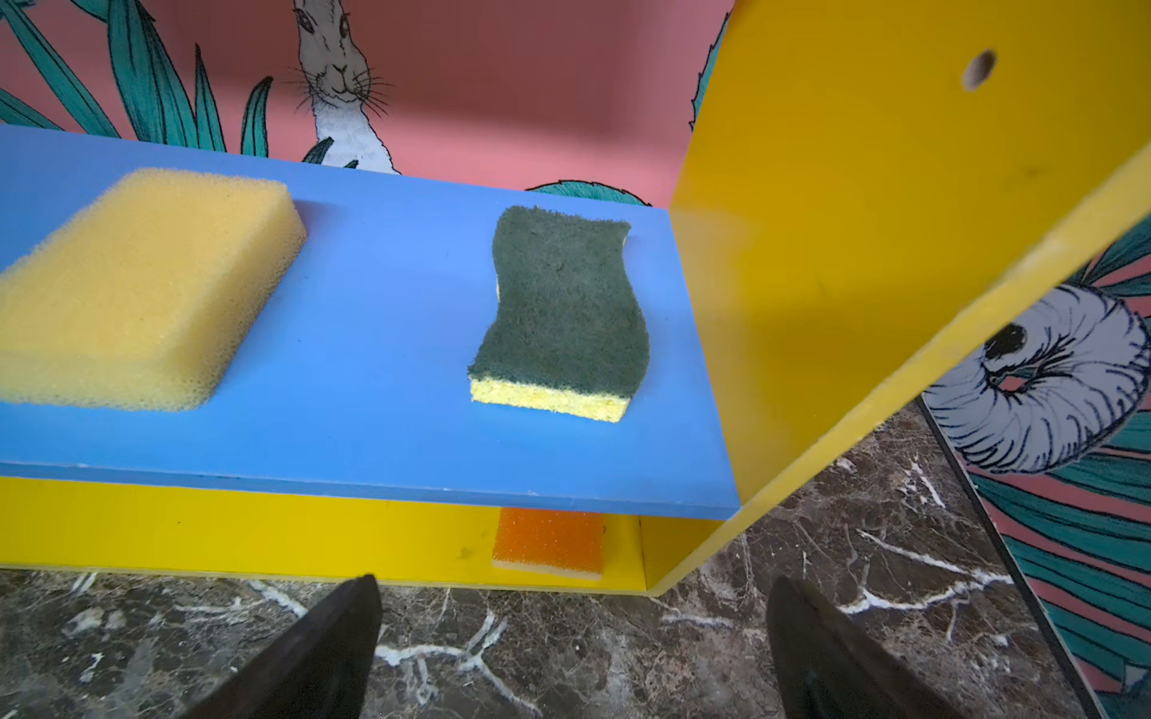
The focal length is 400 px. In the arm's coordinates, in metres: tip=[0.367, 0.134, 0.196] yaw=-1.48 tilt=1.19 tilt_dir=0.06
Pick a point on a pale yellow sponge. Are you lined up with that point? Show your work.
Pale yellow sponge: at (133, 301)
Where the gripper would land if lowered vertically: (537, 691)
Gap right in the picture ≈ -0.155 m
Gap up in the picture ≈ 0.090 m
Picture right, in the arm's axes = (cos(yaw), sin(yaw)) = (cos(-1.48), sin(-1.48)) = (0.091, -0.996)
Picture up, in the arm's axes = (-sin(yaw), cos(yaw)) = (0.996, 0.091)
Move = gap right · picture right + gap up · picture up = -0.155 · (0.091, -0.996) + 0.090 · (0.996, 0.091) = (0.076, 0.163) m
Goal = tip + move = (0.367, 0.134) + (0.076, 0.163) = (0.443, 0.297) m
Length of the move = √(0.076² + 0.163²) = 0.180 m
Lined up (within 0.02 m)? 0.180 ≥ 0.02, so no
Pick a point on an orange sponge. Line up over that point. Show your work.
Orange sponge: at (553, 543)
Where the gripper would land if lowered vertically: (537, 691)
Gap right in the picture ≈ 0.006 m
Gap up in the picture ≈ 0.067 m
Picture right, in the arm's axes = (cos(yaw), sin(yaw)) = (cos(-1.48), sin(-1.48)) = (0.091, -0.996)
Picture up, in the arm's axes = (-sin(yaw), cos(yaw)) = (0.996, 0.091)
Move = gap right · picture right + gap up · picture up = 0.006 · (0.091, -0.996) + 0.067 · (0.996, 0.091) = (0.067, 0.000) m
Goal = tip + move = (0.367, 0.134) + (0.067, 0.000) = (0.434, 0.134) m
Length of the move = √(0.067² + 0.000²) = 0.067 m
Lined up before moving (within 0.02 m)? 0.067 ≥ 0.02, so no
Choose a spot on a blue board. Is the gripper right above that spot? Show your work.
Blue board: at (342, 410)
Where the gripper would land if lowered vertically: (537, 691)
Gap right in the picture ≈ -0.086 m
Gap up in the picture ≈ 0.071 m
Picture right, in the arm's axes = (cos(yaw), sin(yaw)) = (cos(-1.48), sin(-1.48)) = (0.091, -0.996)
Picture up, in the arm's axes = (-sin(yaw), cos(yaw)) = (0.996, 0.091)
Move = gap right · picture right + gap up · picture up = -0.086 · (0.091, -0.996) + 0.071 · (0.996, 0.091) = (0.063, 0.092) m
Goal = tip + move = (0.367, 0.134) + (0.063, 0.092) = (0.430, 0.226) m
Length of the move = √(0.063² + 0.092²) = 0.112 m
Lined up (within 0.02 m)? 0.112 ≥ 0.02, so no
